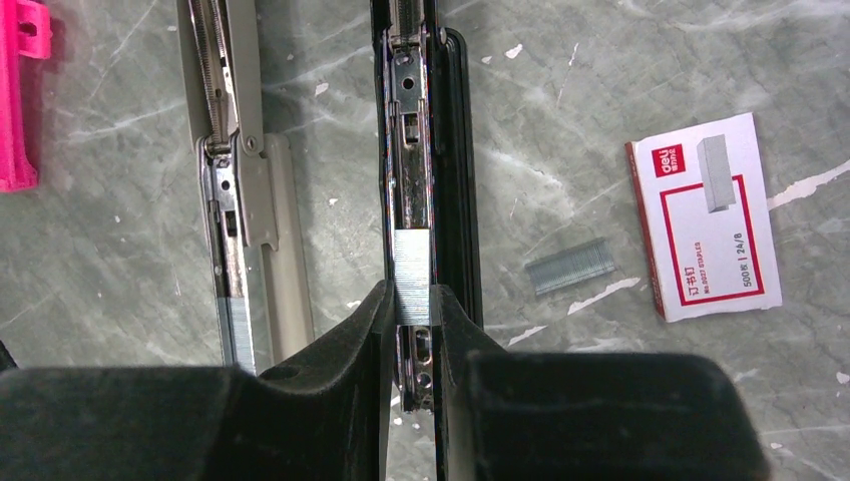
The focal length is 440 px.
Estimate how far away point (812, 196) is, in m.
0.154
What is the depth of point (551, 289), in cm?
17.8
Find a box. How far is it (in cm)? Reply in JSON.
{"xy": [698, 180], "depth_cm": 15.1}
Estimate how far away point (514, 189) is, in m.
0.176
